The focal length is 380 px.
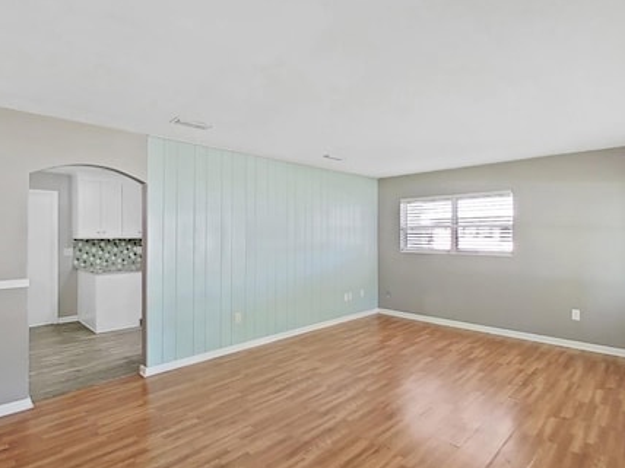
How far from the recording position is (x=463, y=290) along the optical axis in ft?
17.3

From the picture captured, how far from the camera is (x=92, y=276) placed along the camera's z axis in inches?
223

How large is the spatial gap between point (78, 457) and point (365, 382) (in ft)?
7.06

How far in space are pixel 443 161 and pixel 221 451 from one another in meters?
4.01

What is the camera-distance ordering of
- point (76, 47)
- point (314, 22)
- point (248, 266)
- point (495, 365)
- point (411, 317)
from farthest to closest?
point (411, 317) → point (248, 266) → point (495, 365) → point (76, 47) → point (314, 22)

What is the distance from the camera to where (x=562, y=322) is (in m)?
4.35

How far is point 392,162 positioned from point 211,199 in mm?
2322

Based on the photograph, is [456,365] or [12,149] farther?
[456,365]

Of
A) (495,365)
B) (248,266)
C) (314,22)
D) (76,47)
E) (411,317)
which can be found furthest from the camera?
(411,317)

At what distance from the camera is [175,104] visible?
295cm

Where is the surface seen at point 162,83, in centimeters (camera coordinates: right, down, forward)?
(-95, -98, 257)

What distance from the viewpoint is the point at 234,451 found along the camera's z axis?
2.50m

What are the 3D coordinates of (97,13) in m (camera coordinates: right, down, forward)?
(-0.94, -0.97, 1.77)

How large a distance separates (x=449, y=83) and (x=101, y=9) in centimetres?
190

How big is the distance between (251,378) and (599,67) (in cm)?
361

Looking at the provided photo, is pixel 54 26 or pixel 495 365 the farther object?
pixel 495 365

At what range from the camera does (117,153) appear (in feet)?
12.2

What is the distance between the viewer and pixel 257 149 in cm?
437

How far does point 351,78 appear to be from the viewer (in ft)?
7.69

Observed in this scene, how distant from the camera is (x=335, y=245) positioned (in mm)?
5767

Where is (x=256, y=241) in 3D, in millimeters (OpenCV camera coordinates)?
(-656, 83, 4767)

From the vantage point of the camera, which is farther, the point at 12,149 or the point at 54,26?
the point at 12,149

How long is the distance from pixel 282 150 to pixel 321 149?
1.52 ft
